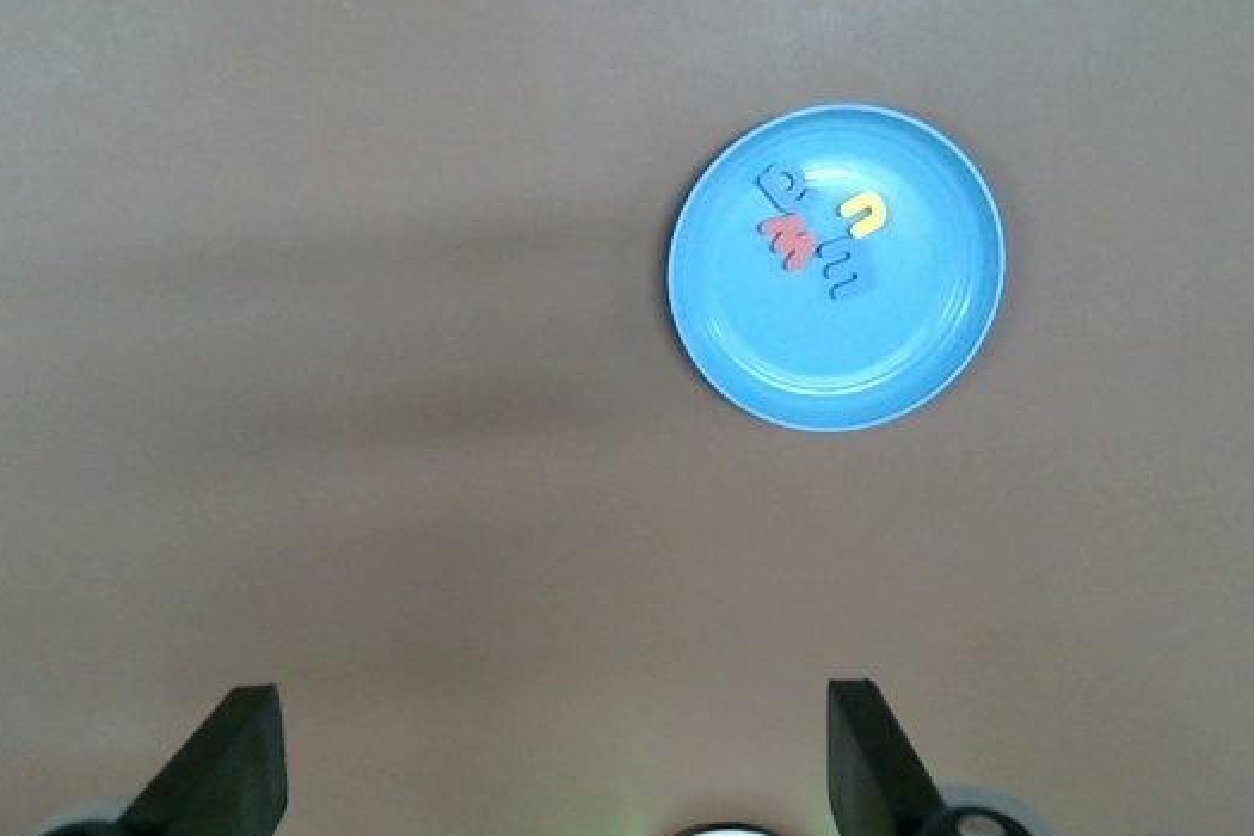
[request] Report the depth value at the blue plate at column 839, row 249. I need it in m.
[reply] Around 0.558 metres.
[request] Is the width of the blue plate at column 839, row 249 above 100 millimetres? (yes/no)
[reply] Yes.
